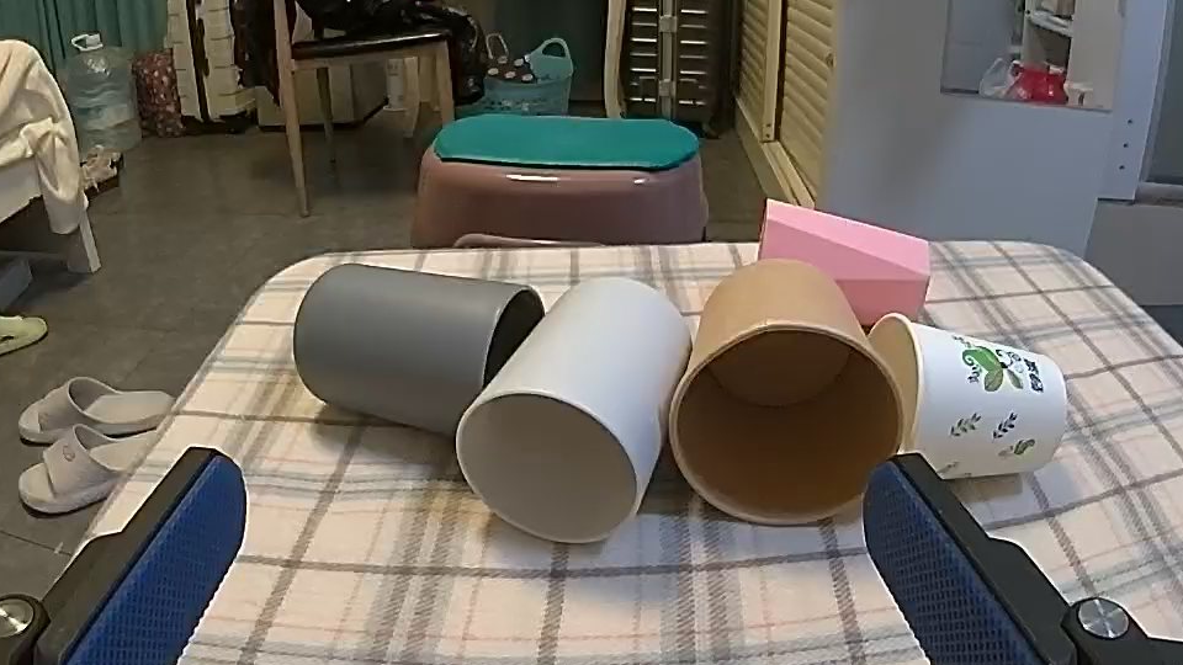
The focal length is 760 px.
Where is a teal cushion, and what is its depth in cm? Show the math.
Position in the image: (502, 141)
Edges: (437, 137), (698, 146)
Span in the image = sqrt((698 - 437)^2 + (146 - 137)^2) = 261 px
Actual span ≈ 30.9 cm
Depth = focal length * actual span / span in the image = 760 * 30.9 / 261 = 90.0 cm
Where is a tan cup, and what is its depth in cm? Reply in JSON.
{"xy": [781, 413], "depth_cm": 33.4}
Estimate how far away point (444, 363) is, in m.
0.301
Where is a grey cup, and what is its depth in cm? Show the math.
Position in the image: (398, 346)
Edges: (402, 422), (425, 274)
Span in the image = sqrt((425 - 402)^2 + (422 - 274)^2) = 150 px
Actual span ≈ 6.5 cm
Depth = focal length * actual span / span in the image = 760 * 6.5 / 150 = 32.9 cm
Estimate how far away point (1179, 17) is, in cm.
109.5
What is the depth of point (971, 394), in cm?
25.5
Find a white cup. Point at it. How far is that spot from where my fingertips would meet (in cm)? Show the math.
Where the fingertips would meet: pixel (550, 439), depth ≈ 13.1 cm
White cup: pixel (563, 435), depth ≈ 25.3 cm
Forward = object depth - fingertip depth = 25.3 - 13.1 = 12.2 cm
Right of the fingertips ≈ 0.4 cm
Down from the fingertips ≈ 3.1 cm
Straight-line distance = sqrt(forward^2 + right^2 + down^2) = sqrt(12.2^2 + 0.4^2 + 3.1^2) = 12.6 cm
